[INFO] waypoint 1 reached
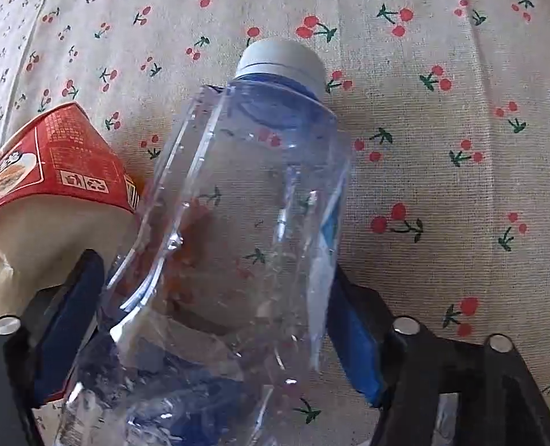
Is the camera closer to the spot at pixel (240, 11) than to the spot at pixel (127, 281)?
No.
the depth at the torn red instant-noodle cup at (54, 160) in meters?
Around 0.11 m.
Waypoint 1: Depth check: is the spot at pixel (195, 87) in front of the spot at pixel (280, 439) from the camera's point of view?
No.
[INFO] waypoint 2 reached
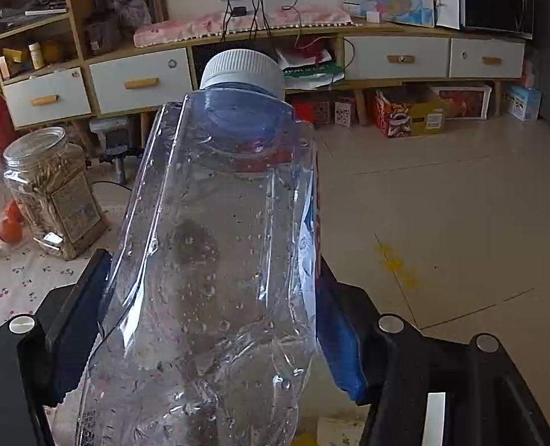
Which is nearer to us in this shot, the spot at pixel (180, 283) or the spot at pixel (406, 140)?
The spot at pixel (180, 283).
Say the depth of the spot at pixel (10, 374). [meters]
Around 0.05 m.
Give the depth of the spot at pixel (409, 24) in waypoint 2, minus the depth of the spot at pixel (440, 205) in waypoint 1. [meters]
1.11 m.
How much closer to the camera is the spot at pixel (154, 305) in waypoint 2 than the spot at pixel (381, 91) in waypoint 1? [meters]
0.04 m.
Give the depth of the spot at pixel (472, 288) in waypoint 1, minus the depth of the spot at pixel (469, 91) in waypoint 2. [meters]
-1.22 m.
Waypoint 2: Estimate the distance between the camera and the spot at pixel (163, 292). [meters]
Around 0.09 m.
